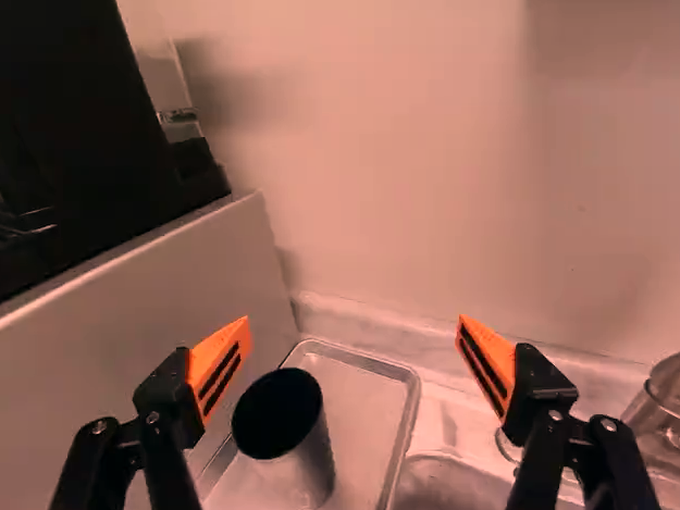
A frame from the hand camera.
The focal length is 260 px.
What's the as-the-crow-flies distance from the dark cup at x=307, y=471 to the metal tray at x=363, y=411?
16.9cm.

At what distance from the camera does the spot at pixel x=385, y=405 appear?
40.0cm.

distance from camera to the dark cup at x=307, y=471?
24.7cm.

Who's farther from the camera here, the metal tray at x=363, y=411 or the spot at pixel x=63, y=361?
The metal tray at x=363, y=411.

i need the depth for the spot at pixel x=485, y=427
35.9cm.

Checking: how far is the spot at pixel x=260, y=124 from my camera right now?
39.1cm.

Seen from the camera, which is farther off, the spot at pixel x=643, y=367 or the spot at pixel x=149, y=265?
The spot at pixel x=643, y=367.

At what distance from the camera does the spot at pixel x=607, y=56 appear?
21.1cm.

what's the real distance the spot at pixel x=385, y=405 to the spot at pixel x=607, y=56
48.0cm.

